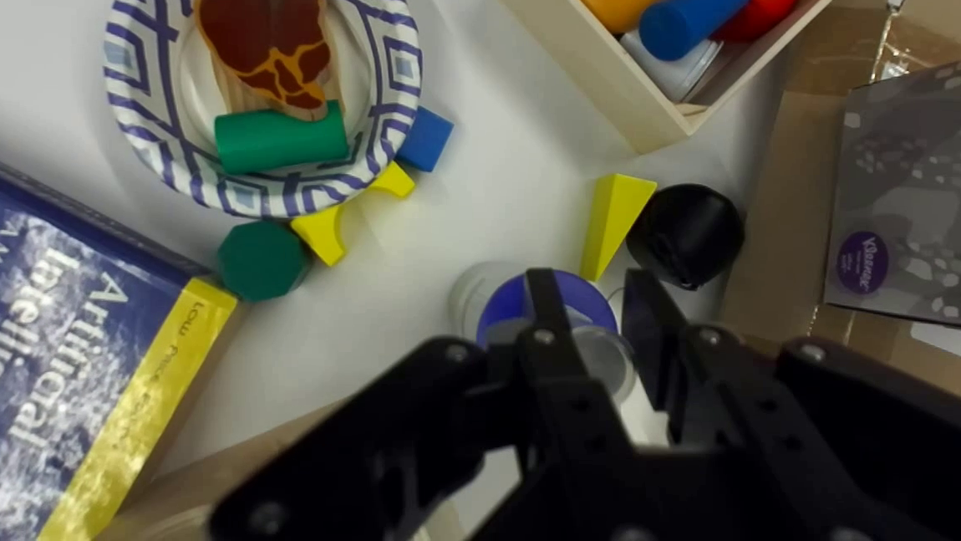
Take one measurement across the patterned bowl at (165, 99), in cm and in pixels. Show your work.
True size ~ 14.7 cm
Opposite edges: (105, 78), (420, 78)
Apparent size = 420 - 105 = 315 px
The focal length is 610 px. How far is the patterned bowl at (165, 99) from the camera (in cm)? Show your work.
Distance = focal length * true size / apparent size = 610 * 14.7 / 315 = 28.5 cm
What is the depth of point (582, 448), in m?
0.09
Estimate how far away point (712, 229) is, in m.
0.33
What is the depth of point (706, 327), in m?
0.13
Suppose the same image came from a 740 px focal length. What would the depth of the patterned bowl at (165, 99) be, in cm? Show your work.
Distance = focal length * true size / apparent size = 740 * 14.7 / 315 = 34.5 cm
